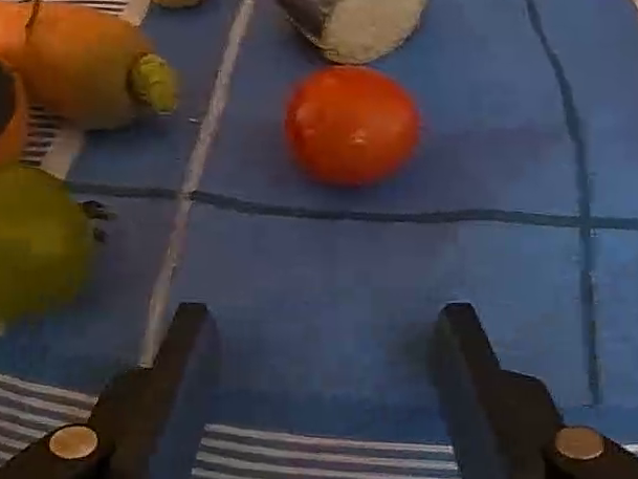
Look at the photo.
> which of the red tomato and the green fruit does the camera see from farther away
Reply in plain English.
Of the pair the red tomato and the green fruit, the one farther out is the red tomato.
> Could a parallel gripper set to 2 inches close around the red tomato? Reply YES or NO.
YES.
